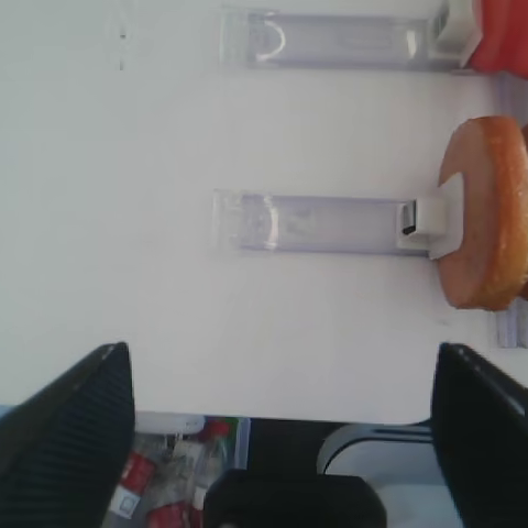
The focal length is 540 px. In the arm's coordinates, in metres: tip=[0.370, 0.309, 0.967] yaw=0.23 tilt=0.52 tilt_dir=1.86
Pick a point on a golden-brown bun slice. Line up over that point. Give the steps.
Golden-brown bun slice: at (484, 274)
Spot straight below the gripper: (289, 336)
Gap right in the image ≈ 0.084 m
Gap up in the image ≈ 0.028 m
Image right, in the arm's axes = (cos(yaw), sin(yaw)) = (cos(0.23), sin(0.23)) = (0.974, 0.228)
Image up, in the arm's axes = (-sin(yaw), cos(yaw)) = (-0.228, 0.974)
Move = gap right × image right + gap up × image up = 0.084 × (0.974, 0.228) + 0.028 × (-0.228, 0.974) = (0.075, 0.046) m
Goal = tip + move = (0.370, 0.309) + (0.075, 0.046) = (0.445, 0.355) m
Distance to move = √(0.075² + 0.046²) = 0.088 m
Lined up before the move (within 0.02 m)? 0.088 ≥ 0.02, so no
